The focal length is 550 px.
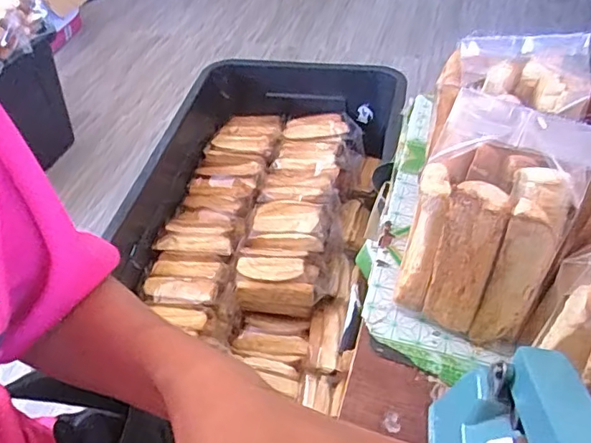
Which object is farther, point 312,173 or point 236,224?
point 312,173

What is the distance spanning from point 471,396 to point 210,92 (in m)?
1.15

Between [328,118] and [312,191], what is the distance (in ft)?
0.88

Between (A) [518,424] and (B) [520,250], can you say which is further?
(B) [520,250]

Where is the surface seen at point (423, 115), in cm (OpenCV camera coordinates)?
(16.1, -13.4, 68.9)

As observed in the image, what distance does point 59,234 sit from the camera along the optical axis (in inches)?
10.13

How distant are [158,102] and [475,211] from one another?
5.881 ft

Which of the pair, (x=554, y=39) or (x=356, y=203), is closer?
(x=554, y=39)

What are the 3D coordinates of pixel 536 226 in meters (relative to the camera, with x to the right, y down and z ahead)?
(0.160, 0.003, 0.362)

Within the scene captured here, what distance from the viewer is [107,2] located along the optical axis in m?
2.64

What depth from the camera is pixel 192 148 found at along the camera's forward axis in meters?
1.33

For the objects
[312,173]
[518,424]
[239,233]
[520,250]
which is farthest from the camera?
[312,173]

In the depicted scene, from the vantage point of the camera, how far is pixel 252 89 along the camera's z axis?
1.40 m

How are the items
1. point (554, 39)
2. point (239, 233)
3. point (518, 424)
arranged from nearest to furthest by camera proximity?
point (518, 424), point (554, 39), point (239, 233)

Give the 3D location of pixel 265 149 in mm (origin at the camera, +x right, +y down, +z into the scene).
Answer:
(-72, -171, 1292)

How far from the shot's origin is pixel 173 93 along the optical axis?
1.97 m

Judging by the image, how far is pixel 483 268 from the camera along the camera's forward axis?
0.41 m

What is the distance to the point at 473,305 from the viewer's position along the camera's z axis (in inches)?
17.07

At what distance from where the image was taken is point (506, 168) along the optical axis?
0.40 meters

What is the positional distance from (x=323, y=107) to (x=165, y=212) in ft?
1.59

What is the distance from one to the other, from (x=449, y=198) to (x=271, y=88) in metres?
1.07

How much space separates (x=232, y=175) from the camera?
122.8 centimetres

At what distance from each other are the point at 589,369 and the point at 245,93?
1185 mm
